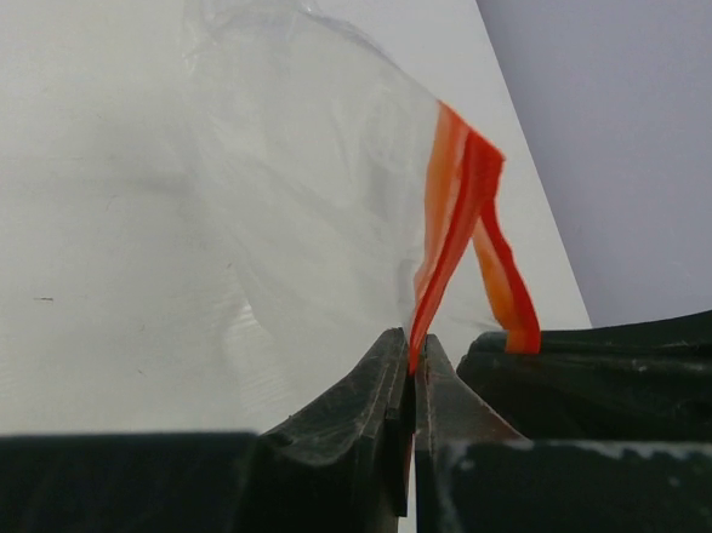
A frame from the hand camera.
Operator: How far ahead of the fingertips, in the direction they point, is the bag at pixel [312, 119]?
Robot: Approx. 314 millimetres.
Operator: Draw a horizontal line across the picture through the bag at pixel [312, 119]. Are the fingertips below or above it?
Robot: Below.
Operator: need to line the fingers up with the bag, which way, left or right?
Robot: Left.
